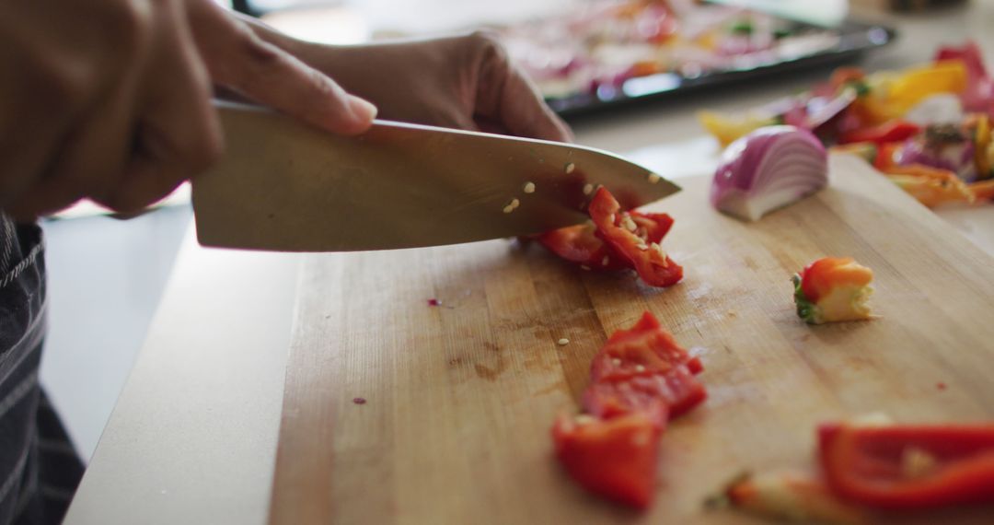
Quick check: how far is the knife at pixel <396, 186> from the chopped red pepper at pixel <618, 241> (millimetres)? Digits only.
97
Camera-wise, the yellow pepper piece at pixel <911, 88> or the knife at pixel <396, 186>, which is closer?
knife
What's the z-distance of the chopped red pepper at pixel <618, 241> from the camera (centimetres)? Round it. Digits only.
50
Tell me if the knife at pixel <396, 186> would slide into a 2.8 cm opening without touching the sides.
no
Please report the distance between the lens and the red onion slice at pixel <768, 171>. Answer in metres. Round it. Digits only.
0.55
